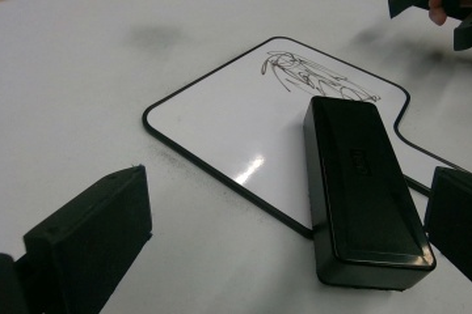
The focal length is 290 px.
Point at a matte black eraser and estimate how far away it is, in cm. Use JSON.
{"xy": [373, 251], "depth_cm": 12.7}
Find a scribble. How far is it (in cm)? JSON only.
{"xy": [298, 72], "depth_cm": 27.9}
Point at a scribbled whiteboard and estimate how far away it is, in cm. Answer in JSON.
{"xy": [228, 121], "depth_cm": 21.8}
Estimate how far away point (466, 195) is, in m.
0.074
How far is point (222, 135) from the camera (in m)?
0.206
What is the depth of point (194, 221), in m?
0.162
